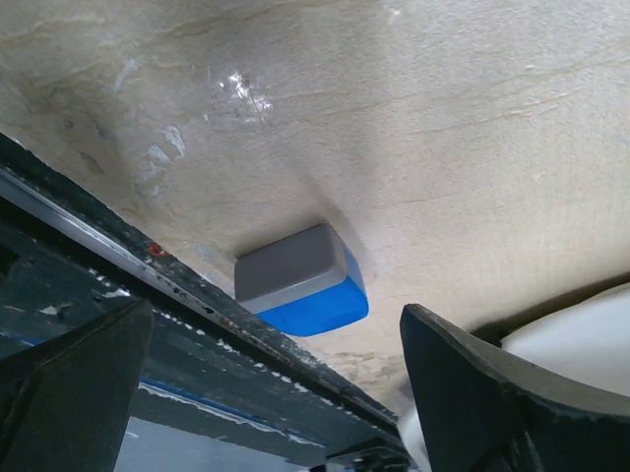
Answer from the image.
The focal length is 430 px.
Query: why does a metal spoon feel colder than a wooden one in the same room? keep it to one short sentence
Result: metal conducts heat away from your hand faster than wood does.
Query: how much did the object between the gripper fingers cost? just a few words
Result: can't tell from the photo
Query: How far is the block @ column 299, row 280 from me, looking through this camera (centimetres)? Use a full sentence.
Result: The block @ column 299, row 280 appears at a camera distance of 15.7 centimetres.
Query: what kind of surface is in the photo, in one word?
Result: tabletop
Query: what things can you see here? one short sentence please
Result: there's a grey and blue block, a worn beige surface, a dark scuffed edge, something white at the right, and two dark gripper fingers.
